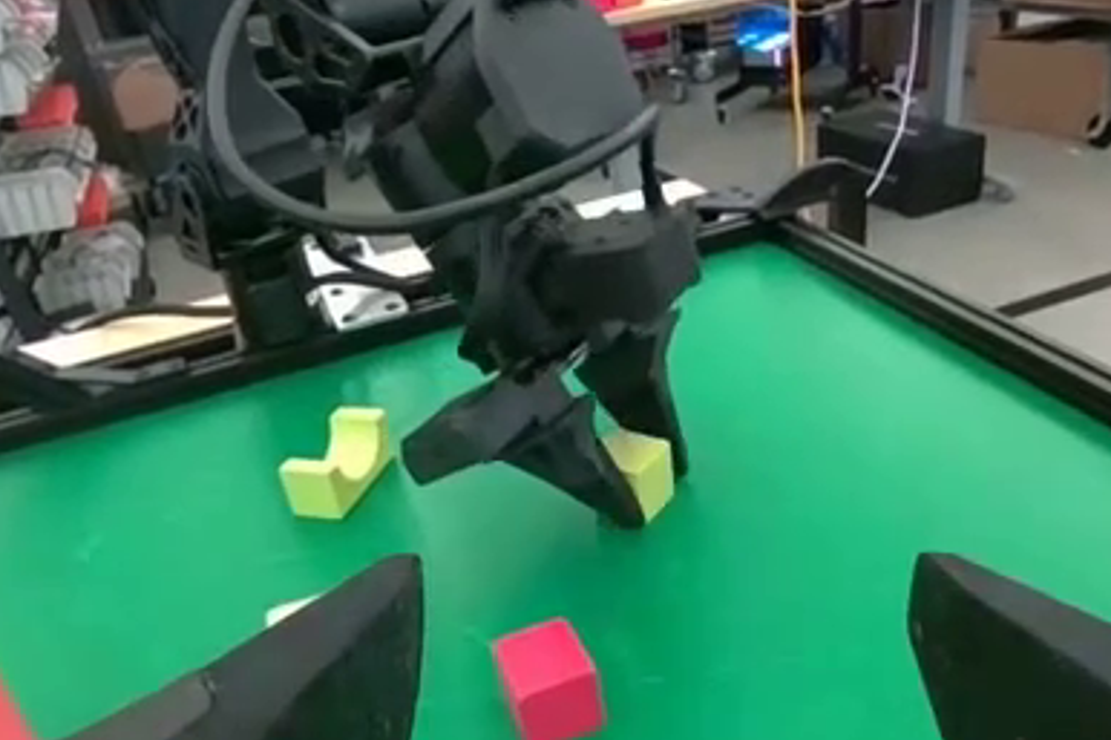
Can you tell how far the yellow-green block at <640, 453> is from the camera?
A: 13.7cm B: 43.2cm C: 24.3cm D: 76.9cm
B
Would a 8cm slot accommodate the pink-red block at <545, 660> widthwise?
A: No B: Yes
B
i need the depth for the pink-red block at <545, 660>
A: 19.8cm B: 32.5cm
B
